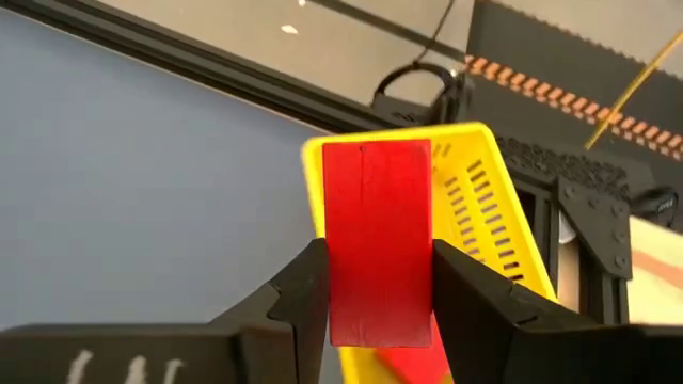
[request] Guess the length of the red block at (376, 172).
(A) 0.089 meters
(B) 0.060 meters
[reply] (B)
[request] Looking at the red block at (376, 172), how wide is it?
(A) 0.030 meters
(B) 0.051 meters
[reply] (A)
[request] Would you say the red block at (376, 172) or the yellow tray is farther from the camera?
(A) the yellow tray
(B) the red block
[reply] (A)
